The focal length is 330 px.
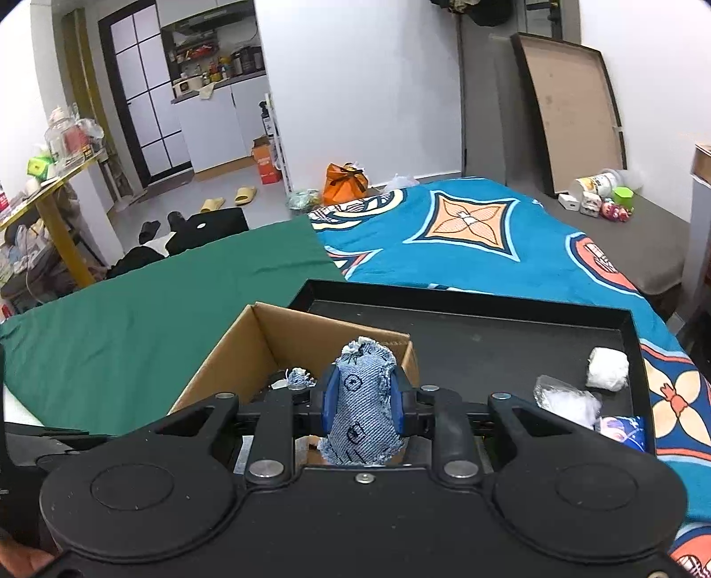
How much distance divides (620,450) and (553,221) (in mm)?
540

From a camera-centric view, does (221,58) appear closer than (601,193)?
No

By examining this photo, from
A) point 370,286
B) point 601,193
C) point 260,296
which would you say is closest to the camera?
point 370,286

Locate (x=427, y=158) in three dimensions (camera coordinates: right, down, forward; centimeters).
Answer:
(31.0, -66.6, 153.3)

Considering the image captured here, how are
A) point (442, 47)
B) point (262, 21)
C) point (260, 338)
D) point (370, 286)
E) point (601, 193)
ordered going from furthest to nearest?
point (442, 47) → point (262, 21) → point (601, 193) → point (370, 286) → point (260, 338)

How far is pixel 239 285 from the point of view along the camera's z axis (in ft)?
1.60

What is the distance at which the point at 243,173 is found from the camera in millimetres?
2246

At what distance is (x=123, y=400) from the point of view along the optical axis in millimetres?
337

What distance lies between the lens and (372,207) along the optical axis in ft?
1.99

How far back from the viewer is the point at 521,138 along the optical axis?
24.63 inches

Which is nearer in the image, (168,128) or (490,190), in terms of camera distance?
(490,190)

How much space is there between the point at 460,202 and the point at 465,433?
1.853 ft

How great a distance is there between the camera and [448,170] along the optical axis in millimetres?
1610

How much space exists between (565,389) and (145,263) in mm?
1354

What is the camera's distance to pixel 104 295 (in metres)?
0.53

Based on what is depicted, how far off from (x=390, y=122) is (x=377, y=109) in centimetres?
8.9

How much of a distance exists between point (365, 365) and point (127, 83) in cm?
337.5

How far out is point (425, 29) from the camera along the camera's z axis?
1119 mm

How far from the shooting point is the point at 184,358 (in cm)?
38.6

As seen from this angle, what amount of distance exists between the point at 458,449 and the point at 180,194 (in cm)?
272.7

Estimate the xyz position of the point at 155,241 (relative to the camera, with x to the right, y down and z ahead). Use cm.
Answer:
(-112.6, -27.3, 151.5)

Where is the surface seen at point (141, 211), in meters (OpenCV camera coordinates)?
(-1.797, -0.649, 2.175)
